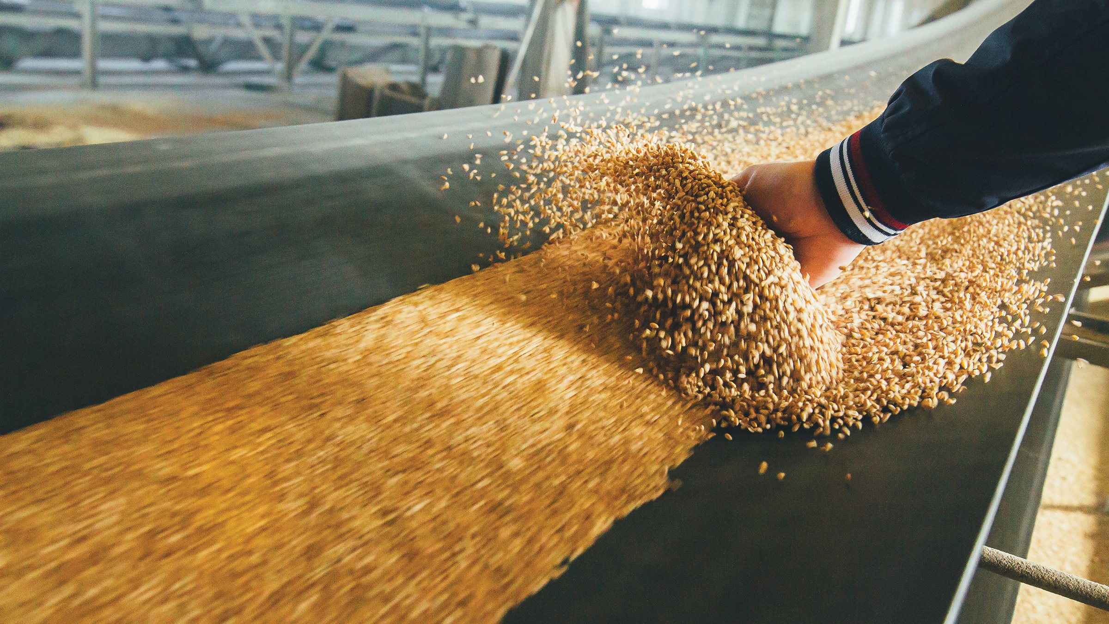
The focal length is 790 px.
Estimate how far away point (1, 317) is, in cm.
53.9
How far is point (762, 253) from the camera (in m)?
0.621
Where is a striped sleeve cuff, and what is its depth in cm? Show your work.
Pixel: (854, 194)
Edges: (830, 148), (879, 242)
Size in pixels = √((879 − 830)² + (242 − 148)²) = 106 px
Actual size ≈ 8.5 cm
Depth = focal length × actual size ÷ size in pixels = 790 × 8.5 ÷ 106 = 63.3 cm
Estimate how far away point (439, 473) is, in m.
0.516
